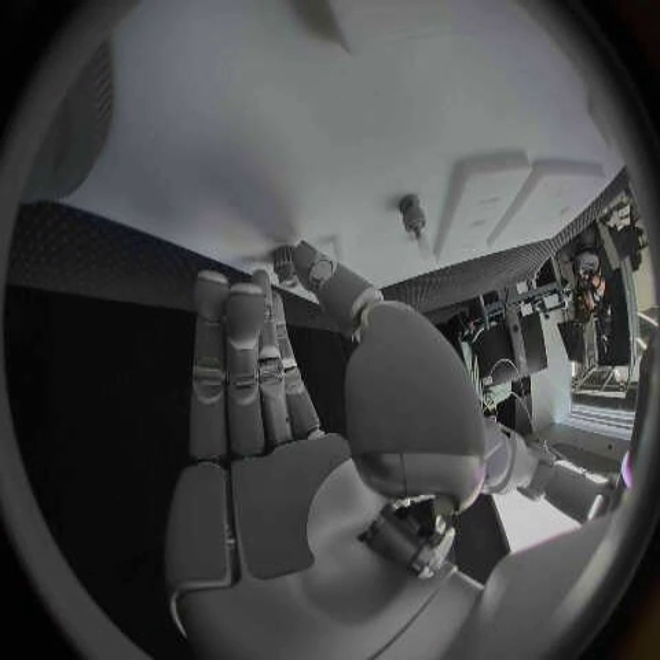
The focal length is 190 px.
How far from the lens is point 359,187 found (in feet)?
0.283

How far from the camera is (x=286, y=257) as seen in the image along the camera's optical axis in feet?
0.393

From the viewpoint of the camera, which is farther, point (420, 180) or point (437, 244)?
point (437, 244)

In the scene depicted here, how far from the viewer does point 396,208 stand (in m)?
0.104

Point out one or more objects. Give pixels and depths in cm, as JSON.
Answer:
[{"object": "small grey peg", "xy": [285, 257], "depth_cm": 12.0}]

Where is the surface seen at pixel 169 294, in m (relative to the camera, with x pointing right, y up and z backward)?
(-0.153, 0.027, -0.143)

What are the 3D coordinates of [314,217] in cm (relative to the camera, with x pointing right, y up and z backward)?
(-0.7, 5.4, -10.3)

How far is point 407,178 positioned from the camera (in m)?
0.081

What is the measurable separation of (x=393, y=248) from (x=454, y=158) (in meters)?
0.086

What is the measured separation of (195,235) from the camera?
8.8cm

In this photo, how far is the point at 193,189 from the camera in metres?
0.062

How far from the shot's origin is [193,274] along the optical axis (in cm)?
12.6

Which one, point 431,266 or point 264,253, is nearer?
point 264,253

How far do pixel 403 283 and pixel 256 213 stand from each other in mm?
228

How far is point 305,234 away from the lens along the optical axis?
4.59 inches

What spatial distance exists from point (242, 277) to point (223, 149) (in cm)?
10.8

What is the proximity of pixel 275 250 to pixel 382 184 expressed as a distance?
3.10 inches

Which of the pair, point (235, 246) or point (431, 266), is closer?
point (235, 246)
